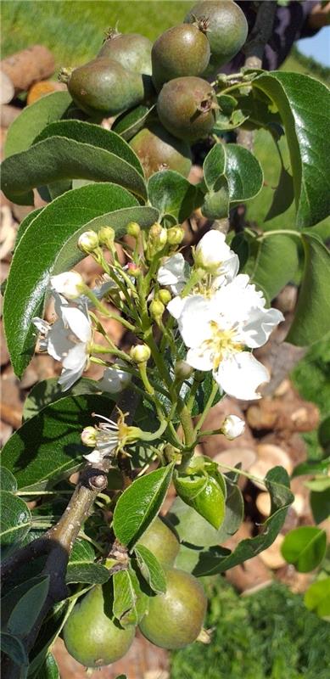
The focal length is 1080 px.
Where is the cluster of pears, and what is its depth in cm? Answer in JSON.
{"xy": [159, 618], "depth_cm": 41.1}
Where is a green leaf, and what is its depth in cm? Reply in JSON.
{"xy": [260, 541], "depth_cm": 41.9}
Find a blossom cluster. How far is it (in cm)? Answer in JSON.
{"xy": [219, 316], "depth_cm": 34.6}
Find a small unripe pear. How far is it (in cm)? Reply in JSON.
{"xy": [96, 631], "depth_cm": 39.8}
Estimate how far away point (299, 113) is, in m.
0.415
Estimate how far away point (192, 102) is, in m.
0.412
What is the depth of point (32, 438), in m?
0.406
